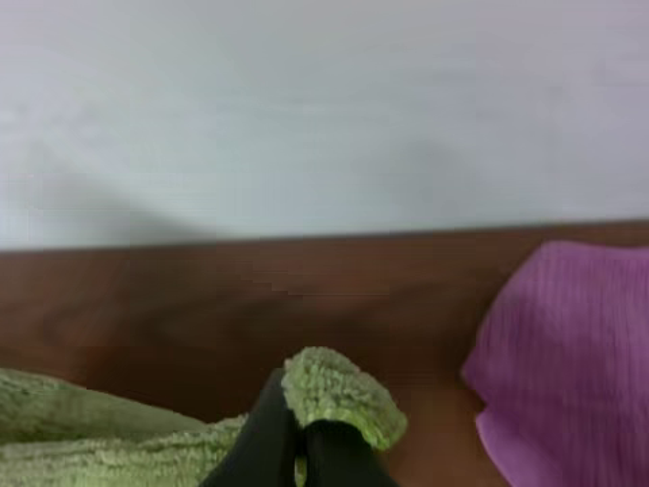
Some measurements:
Operator: From this vantage point, how far off is the surface at (571,206)? Write numbers in words.
Robot: Forty-five centimetres.
Operator: Out of the white wall @ (303,107) and the cloth @ (6,420), which is closer in?
Robot: The cloth.
Operator: what is distance of the surface at (248,277) to the camera
Write numbers in words.
Robot: Forty-five centimetres.
Operator: How far does the surface at (165,213) lie from the point of view of this shot? Write numbers in words.
Robot: Forty-seven centimetres.
